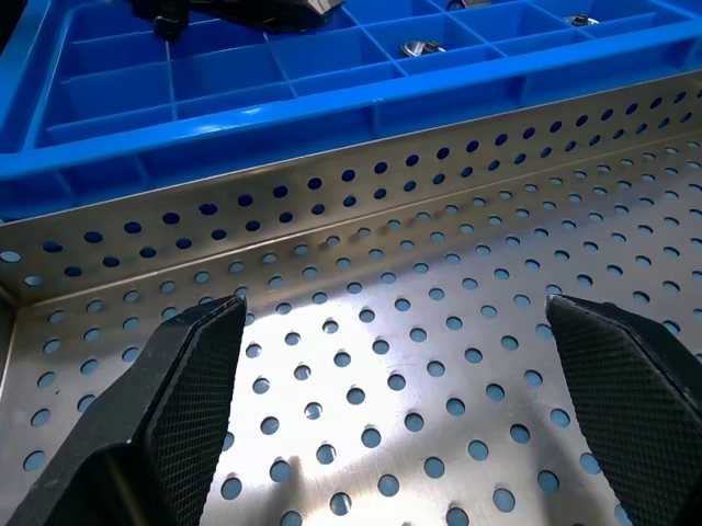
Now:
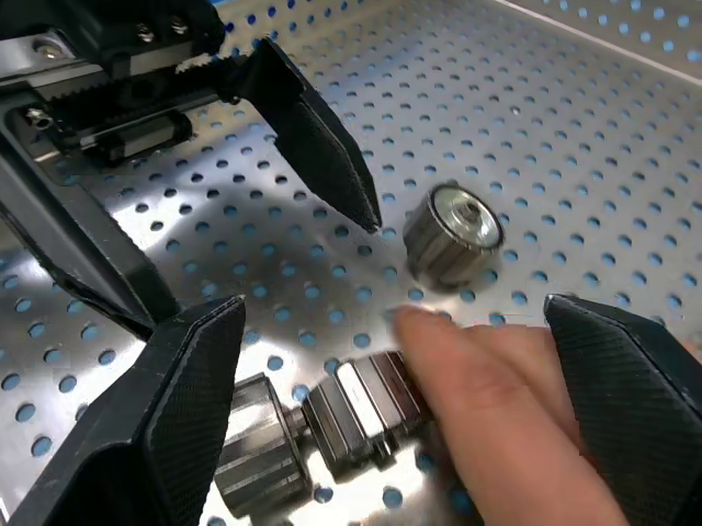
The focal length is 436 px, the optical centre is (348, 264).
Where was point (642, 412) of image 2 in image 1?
on the gripper
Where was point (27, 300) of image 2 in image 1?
hidden
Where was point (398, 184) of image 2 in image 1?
hidden
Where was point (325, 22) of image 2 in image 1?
[564, 159]
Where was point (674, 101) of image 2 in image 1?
out of view
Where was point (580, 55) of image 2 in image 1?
out of view
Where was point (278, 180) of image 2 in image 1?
[450, 400]
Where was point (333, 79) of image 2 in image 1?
[562, 248]
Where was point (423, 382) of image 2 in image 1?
out of view
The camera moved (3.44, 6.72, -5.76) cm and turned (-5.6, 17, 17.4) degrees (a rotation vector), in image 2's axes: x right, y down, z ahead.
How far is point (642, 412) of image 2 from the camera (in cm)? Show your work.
Same point in image 1: it moves with the camera, so can't triangulate
Depth by eye ≈ 6.8 cm
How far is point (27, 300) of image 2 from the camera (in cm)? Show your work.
Same point in image 1: hidden, so can't triangulate
Depth by eye ≈ 17.2 cm
